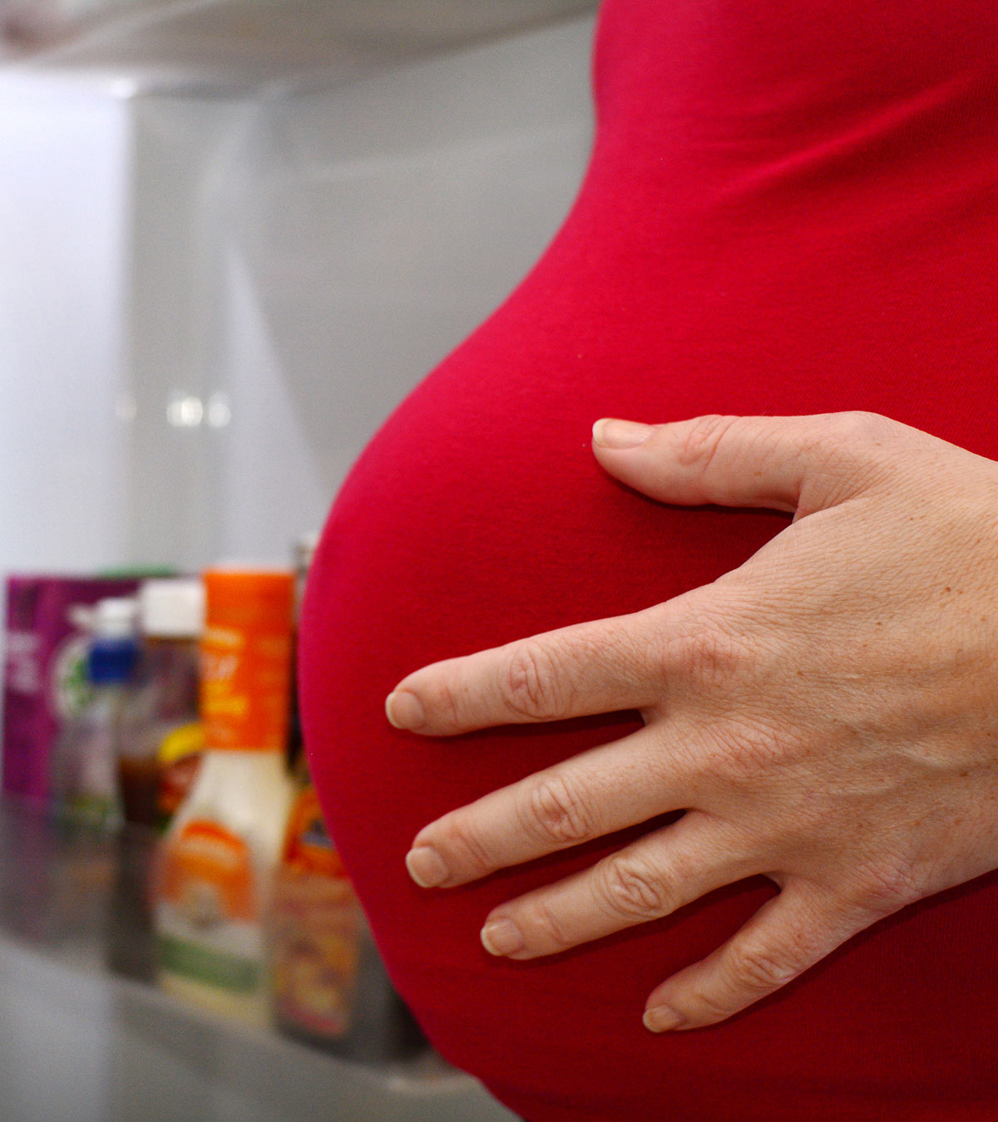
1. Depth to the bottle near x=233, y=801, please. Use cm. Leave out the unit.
83.0
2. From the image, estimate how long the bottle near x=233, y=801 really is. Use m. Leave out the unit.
0.205
